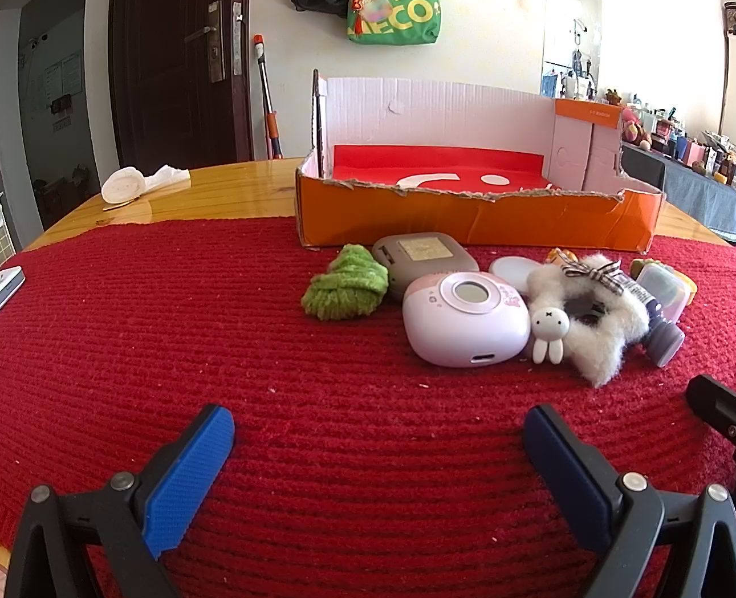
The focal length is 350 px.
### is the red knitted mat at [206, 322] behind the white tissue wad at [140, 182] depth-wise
nope

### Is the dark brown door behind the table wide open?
No, the dark brown door looks closed.

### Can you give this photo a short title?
Small items on a red mat

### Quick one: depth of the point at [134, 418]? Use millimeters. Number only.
109

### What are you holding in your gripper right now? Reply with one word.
Nothing

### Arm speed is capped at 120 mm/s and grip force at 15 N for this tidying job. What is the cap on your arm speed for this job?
My arm speed is capped at 120 mm/s.

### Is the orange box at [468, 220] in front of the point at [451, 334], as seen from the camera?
nope

